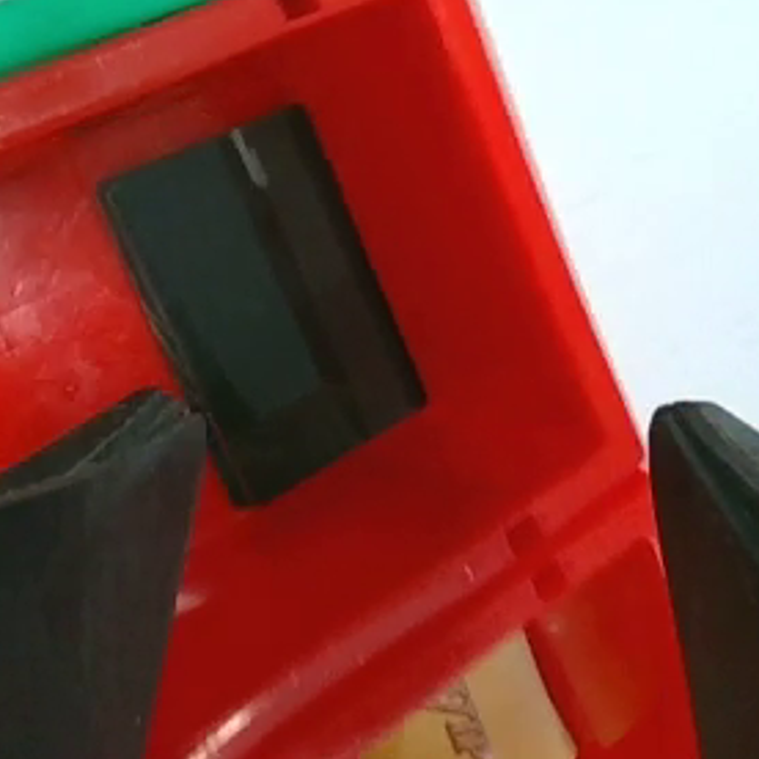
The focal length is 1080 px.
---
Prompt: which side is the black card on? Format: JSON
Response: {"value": "left"}

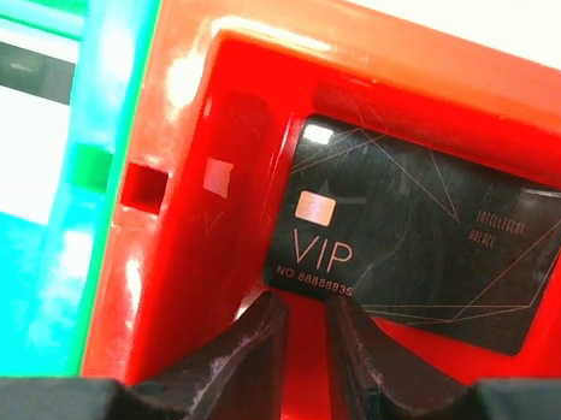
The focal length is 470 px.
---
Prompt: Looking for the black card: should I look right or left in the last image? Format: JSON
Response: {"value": "right"}

